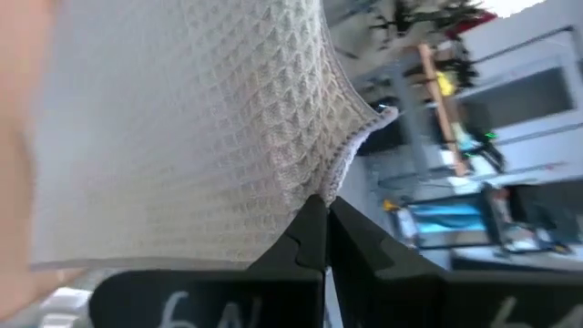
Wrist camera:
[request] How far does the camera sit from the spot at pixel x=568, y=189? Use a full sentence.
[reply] The spot at pixel x=568, y=189 is at a depth of 2.63 m.
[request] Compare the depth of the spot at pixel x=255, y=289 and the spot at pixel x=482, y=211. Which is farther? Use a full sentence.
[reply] Between the spot at pixel x=255, y=289 and the spot at pixel x=482, y=211, the one lying at greater depth is the spot at pixel x=482, y=211.
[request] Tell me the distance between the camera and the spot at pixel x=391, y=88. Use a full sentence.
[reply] In camera coordinates, the spot at pixel x=391, y=88 has a depth of 3.12 m.
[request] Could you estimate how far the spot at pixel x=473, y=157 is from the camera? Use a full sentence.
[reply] The range from the camera to the spot at pixel x=473, y=157 is 3.03 m.
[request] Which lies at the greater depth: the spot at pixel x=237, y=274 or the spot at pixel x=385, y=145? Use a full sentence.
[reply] For the spot at pixel x=237, y=274 versus the spot at pixel x=385, y=145, the deeper object is the spot at pixel x=385, y=145.
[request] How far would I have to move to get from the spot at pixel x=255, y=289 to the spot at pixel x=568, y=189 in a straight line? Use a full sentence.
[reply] As the crow flies, the spot at pixel x=255, y=289 to the spot at pixel x=568, y=189 is 3.61 m.
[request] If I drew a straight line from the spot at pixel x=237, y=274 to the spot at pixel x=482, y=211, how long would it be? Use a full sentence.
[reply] distance from the spot at pixel x=237, y=274 to the spot at pixel x=482, y=211 is roughly 3.51 m
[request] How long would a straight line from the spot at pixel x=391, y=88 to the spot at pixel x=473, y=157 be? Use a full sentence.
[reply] The vector from the spot at pixel x=391, y=88 to the spot at pixel x=473, y=157 has a length of 1.10 m.
